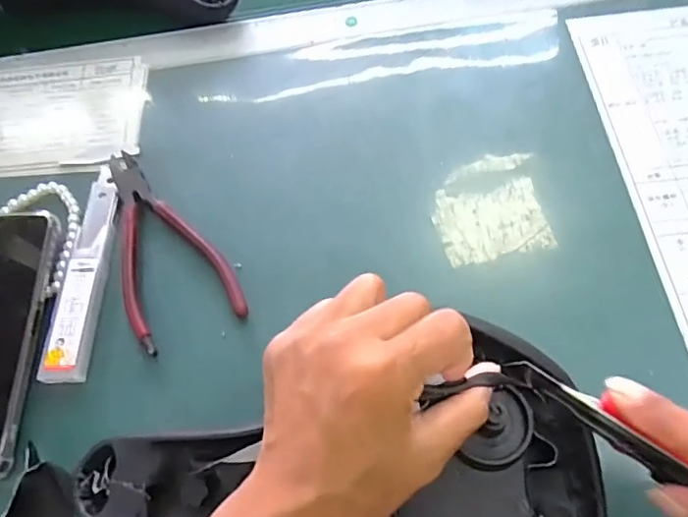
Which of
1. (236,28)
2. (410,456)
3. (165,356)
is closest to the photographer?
(410,456)

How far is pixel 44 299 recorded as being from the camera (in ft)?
1.161

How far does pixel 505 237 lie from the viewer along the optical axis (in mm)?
371

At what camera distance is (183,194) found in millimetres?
394

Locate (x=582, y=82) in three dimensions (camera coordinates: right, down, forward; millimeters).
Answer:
(180, -133, 421)

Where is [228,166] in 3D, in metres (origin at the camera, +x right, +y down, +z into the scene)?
(-0.085, -0.067, 0.409)

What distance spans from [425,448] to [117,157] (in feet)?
1.017

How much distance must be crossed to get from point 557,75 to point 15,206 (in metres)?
0.410

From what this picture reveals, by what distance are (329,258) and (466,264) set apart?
0.303ft

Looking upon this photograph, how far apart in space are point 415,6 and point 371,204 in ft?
0.628

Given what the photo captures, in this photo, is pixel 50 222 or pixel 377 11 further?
pixel 377 11

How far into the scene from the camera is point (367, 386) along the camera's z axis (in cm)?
20.2

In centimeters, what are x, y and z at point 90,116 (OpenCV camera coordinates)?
(-19.7, -11.1, 43.5)

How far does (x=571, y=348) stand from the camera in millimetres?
340

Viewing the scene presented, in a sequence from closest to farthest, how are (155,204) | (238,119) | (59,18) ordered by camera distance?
1. (155,204)
2. (238,119)
3. (59,18)

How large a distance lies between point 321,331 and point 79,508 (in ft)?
0.525

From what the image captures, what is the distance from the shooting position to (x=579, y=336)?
0.342 metres

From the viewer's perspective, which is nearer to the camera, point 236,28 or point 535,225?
point 535,225

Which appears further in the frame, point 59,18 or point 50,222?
point 59,18

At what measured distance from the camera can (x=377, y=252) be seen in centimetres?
38.2

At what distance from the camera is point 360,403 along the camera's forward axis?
20.3 cm

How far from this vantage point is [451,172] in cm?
39.7

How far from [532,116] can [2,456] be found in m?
0.406
